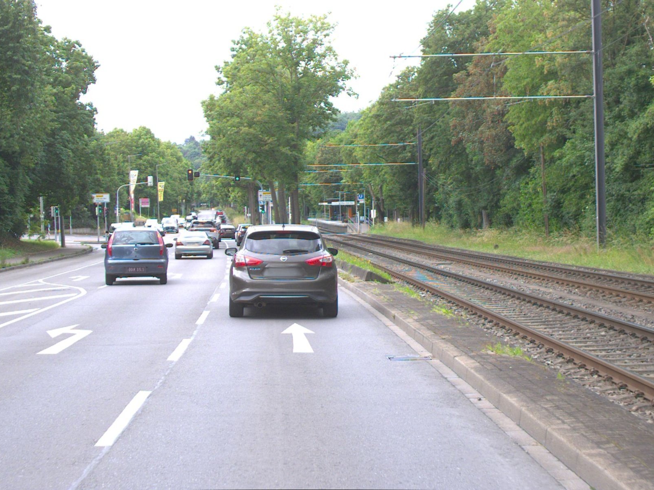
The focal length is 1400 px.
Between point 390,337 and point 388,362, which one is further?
point 390,337

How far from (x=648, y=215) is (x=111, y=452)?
1731 inches

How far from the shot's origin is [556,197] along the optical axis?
212 feet

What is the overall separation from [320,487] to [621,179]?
153 feet

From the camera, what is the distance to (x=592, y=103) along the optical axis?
62.9 m

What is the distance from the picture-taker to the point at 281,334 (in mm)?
19373

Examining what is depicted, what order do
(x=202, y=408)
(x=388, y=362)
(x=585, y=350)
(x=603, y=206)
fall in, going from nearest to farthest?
(x=202, y=408), (x=388, y=362), (x=585, y=350), (x=603, y=206)

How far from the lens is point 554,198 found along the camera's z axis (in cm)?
6610

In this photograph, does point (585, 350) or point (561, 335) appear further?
point (561, 335)

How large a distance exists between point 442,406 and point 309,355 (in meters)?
4.87

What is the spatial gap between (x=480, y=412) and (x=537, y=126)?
50643 millimetres

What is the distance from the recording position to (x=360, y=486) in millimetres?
8158

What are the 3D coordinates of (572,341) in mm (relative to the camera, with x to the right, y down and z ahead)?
(3479, 1355, 19924)

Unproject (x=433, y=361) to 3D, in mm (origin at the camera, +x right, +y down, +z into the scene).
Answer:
(1198, 1312, 15836)

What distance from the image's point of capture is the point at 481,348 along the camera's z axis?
51.3 feet

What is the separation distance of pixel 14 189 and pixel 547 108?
101ft

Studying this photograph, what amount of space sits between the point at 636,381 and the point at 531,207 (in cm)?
6092

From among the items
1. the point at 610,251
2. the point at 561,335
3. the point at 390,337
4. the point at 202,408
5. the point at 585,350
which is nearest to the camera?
the point at 202,408

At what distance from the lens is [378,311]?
79.6 ft

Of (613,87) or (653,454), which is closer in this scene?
(653,454)

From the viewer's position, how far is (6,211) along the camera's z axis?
258ft

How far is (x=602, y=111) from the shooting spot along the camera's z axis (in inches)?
2147

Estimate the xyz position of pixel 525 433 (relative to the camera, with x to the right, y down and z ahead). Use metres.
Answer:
(1.44, 1.37, 10.25)
